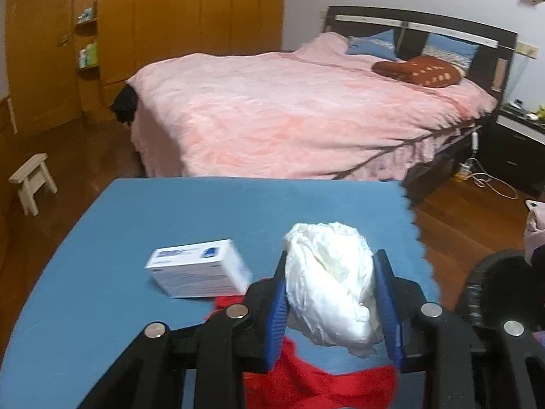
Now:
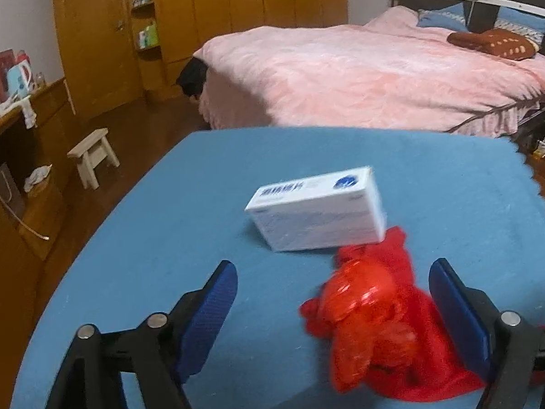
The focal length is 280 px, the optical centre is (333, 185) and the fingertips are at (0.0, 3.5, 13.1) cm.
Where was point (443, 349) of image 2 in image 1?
[284, 379]
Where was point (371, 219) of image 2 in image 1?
[230, 280]
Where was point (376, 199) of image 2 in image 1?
[235, 263]
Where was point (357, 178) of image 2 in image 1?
[218, 250]
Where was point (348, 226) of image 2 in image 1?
[216, 284]
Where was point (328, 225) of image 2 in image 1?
[202, 282]
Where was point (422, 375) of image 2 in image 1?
[269, 397]
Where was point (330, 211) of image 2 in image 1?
[201, 274]
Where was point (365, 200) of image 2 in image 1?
[222, 268]
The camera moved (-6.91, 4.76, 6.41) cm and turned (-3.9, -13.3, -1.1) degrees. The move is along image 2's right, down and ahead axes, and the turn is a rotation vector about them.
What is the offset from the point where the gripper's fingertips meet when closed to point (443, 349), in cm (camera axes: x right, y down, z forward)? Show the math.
Same point in image 1: (284, 379)
Lens distortion: too large to triangulate
Depth ≈ 14.6 cm
Right of the camera ≈ 7.0 cm
Down from the camera ≈ 10.4 cm
Offset = (right, down, depth) - fingertips = (7.0, 10.4, 14.6) - (0.0, 3.5, 13.1) = (7.0, 6.9, 1.5) cm
Between the fingers? no
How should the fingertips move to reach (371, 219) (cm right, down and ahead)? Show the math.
Same point in image 1: (230, 280)
Lens distortion: too large to triangulate
Depth ≈ 20.8 cm
Right of the camera = (x - centre x) × depth / focal length = (371 - 333) × 20.8 / 280 = 2.8 cm
Down from the camera = (y - centre y) × depth / focal length = (219 - 185) × 20.8 / 280 = 2.5 cm
Offset = (right, down, depth) - fingertips = (2.8, 2.5, 20.8) - (0.0, 3.5, 13.1) = (2.8, -1.0, 7.7) cm
Between the fingers? no
